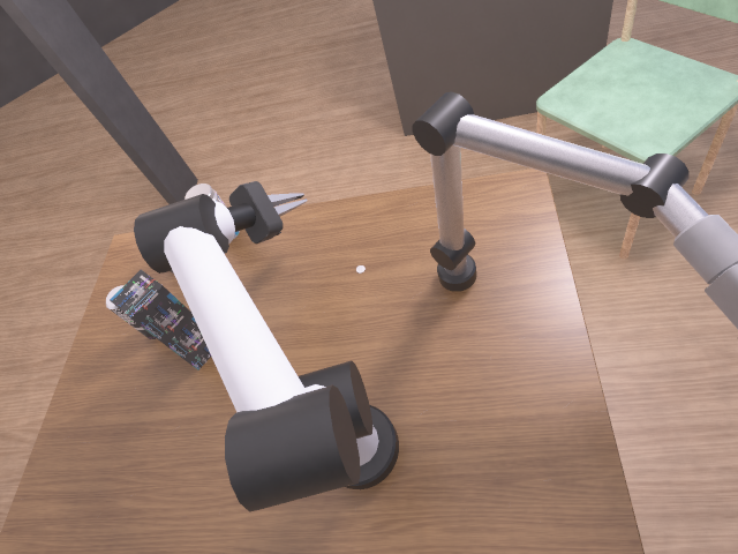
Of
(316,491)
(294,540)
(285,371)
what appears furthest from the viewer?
(294,540)

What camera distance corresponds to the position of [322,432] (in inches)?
17.67

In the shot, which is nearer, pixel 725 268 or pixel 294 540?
pixel 725 268

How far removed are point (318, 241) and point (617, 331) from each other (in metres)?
1.056

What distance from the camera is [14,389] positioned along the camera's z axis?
2.046 metres

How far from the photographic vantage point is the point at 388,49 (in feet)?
6.418

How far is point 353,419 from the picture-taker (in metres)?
0.599

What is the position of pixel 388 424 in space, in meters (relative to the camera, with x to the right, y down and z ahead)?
(0.030, 0.229, 0.778)

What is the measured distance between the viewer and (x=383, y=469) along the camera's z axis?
744 mm

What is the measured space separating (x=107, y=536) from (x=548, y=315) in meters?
0.819

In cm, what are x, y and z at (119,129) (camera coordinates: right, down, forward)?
(-98.1, -57.8, 196.6)

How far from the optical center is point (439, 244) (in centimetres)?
84.2

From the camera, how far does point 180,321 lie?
874 mm

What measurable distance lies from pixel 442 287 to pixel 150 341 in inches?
23.80

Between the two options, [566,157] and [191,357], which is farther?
[191,357]

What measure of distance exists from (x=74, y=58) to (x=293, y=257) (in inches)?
53.37

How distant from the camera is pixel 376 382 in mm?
859

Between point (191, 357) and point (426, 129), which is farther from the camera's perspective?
point (191, 357)

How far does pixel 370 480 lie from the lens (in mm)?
741

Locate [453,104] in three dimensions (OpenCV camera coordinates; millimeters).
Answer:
(103, -209, 606)

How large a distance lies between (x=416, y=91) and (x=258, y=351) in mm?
1820

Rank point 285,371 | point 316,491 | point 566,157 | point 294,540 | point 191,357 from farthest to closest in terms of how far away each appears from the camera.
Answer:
point 191,357
point 294,540
point 566,157
point 285,371
point 316,491

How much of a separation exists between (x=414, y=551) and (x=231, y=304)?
434 mm
